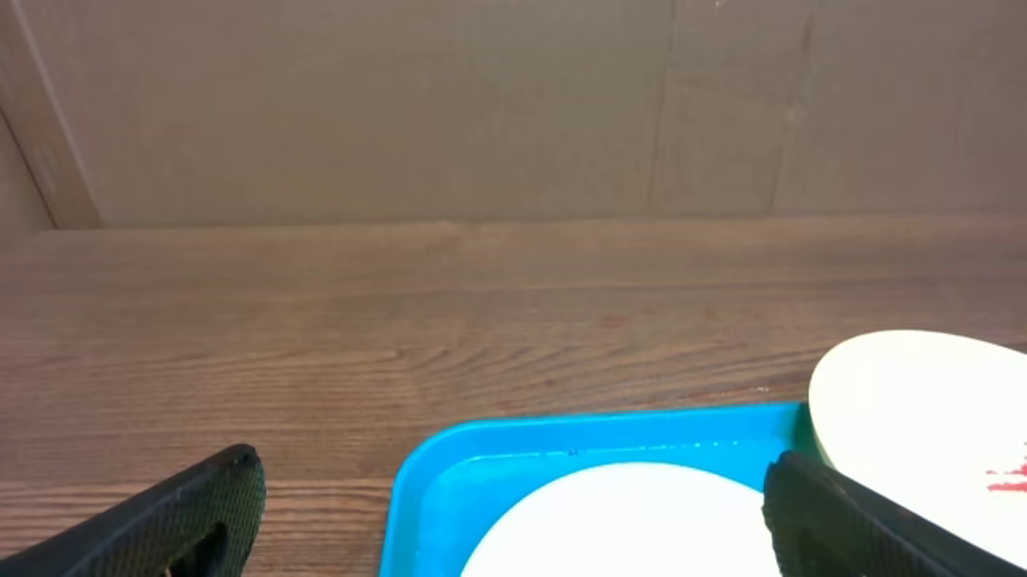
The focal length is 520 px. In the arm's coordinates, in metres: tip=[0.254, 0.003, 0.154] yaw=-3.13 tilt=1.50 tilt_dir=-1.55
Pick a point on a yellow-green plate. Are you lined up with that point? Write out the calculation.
Yellow-green plate: pixel (641, 523)
Going straight down, the gripper lands: below the picture
Offset right in the picture ≈ 0.061 m
Offset up in the picture ≈ 0.098 m
Picture right, in the arm's axes = (cos(yaw), sin(yaw)) = (cos(-3.13), sin(-3.13)) = (-1.000, -0.012)
Picture up, in the arm's axes = (-sin(yaw), cos(yaw)) = (0.012, -1.000)
Move = offset right × picture right + offset up × picture up = 0.061 × (-1.000, -0.012) + 0.098 × (0.012, -1.000) = (-0.060, -0.099) m
Goal = tip + move = (0.254, 0.003) + (-0.060, -0.099) = (0.194, -0.096) m
Distance to move = √((-0.060)² + (-0.099)²) = 0.116 m
Lined up (within 0.02 m)? 0.116 ≥ 0.02, so no
